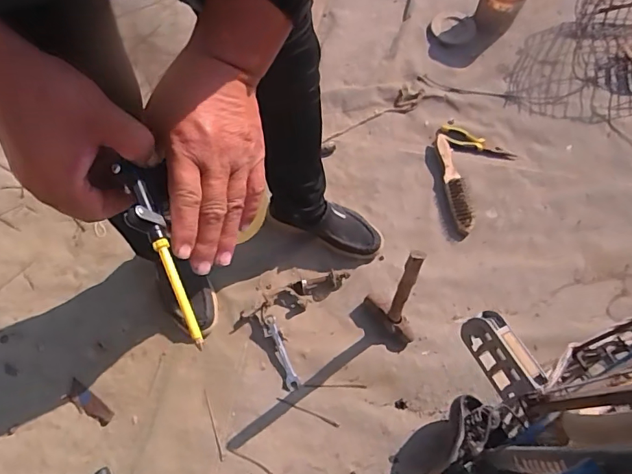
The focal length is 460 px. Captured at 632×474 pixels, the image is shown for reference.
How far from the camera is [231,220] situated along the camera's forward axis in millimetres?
365

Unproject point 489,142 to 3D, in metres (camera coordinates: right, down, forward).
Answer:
(0.417, -0.226, 1.124)

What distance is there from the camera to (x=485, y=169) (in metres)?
1.113

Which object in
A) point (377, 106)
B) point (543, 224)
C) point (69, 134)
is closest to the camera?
point (69, 134)

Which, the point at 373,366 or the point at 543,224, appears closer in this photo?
the point at 373,366

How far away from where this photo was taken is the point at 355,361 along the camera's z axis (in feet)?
3.008

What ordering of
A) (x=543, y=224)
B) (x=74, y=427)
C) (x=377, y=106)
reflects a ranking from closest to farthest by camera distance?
(x=74, y=427)
(x=543, y=224)
(x=377, y=106)

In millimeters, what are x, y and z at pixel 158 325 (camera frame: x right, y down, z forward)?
(-326, 185, 935)

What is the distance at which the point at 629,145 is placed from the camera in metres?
1.136

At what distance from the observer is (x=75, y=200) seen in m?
0.311

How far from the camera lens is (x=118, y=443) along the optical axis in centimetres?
84.1

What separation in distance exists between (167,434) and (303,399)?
0.266 meters

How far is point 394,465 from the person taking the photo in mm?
829

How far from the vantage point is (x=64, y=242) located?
100.3 centimetres

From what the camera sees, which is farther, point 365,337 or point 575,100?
point 575,100

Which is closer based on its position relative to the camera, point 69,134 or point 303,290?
point 69,134

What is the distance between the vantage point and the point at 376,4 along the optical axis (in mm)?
1373

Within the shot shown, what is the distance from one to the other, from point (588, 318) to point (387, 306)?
380 millimetres

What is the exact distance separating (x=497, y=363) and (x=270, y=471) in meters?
0.529

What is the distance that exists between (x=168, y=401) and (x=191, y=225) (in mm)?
665

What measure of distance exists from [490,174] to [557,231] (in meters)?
0.194

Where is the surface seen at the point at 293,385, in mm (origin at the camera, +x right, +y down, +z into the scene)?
(-45, 293, 896)

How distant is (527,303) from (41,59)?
0.915m
